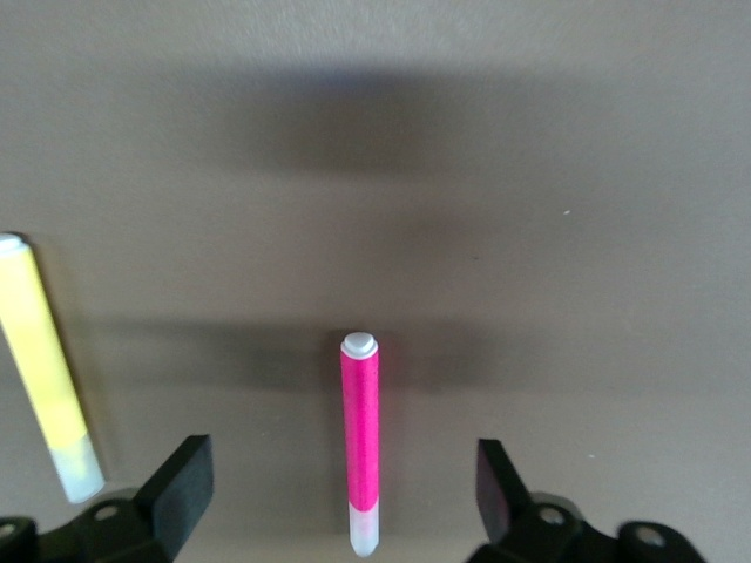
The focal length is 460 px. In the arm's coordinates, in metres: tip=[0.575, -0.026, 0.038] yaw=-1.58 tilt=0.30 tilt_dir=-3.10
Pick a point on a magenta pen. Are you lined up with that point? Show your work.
Magenta pen: at (358, 346)
Spot straight below the gripper: (350, 390)
Error right in the image ≈ 0.004 m
Error up in the image ≈ 0.020 m
Image right, in the arm's axes = (cos(yaw), sin(yaw)) = (cos(-1.58), sin(-1.58)) = (-0.009, -1.000)
Image up, in the arm's axes = (-sin(yaw), cos(yaw)) = (1.000, -0.009)
Move = error right × image right + error up × image up = 0.004 × (-0.009, -1.000) + 0.020 × (1.000, -0.009) = (0.020, -0.004) m
Target = tip + move = (0.575, -0.026) + (0.020, -0.004) = (0.595, -0.030) m
Length of the move = √(0.020² + (-0.004)²) = 0.02040 m
Lined up (within 0.02 m)? 0.02040 ≥ 0.02, so no
